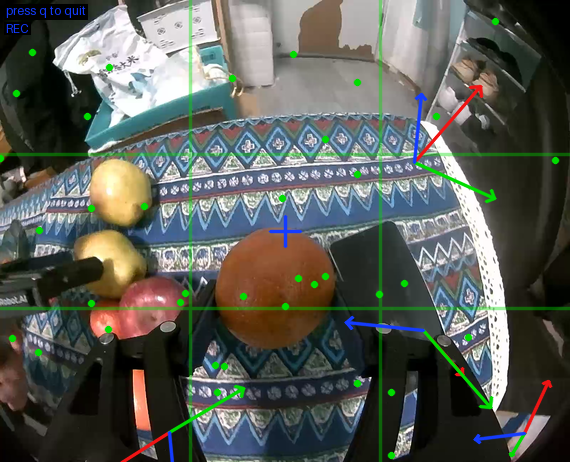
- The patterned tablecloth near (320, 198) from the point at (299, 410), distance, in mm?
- 200 millimetres
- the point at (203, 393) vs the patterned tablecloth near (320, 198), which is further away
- the patterned tablecloth near (320, 198)
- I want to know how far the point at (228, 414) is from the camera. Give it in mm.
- 130 millimetres
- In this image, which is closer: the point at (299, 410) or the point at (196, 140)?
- the point at (299, 410)
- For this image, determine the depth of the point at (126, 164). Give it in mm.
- 183 millimetres
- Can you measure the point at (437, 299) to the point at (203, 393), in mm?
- 228 millimetres
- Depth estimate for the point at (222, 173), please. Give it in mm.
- 230 millimetres
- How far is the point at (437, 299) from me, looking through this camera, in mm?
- 160 millimetres
